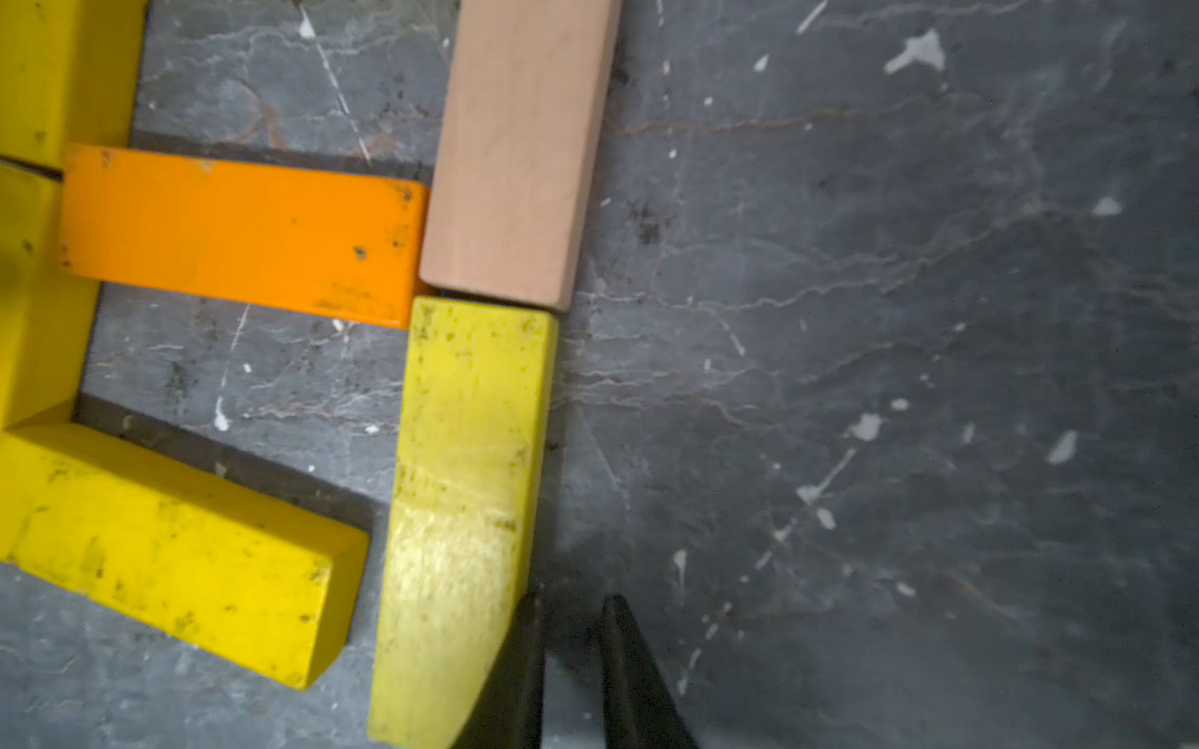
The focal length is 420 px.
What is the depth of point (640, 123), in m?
0.09
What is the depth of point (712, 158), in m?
0.09
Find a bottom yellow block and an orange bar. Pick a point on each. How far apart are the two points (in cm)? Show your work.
Bottom yellow block: at (481, 349), depth ≈ 8.4 cm
Orange bar: at (301, 240), depth ≈ 8.9 cm
Gap in the image plane ≈ 4.5 cm
Depth gap = 8.9 - 8.4 = 0.5 cm
Distance = √(gap in the image plane² + depth gap²) = √(4.5² + 0.5²) = 4.5 cm
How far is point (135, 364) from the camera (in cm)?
11.0
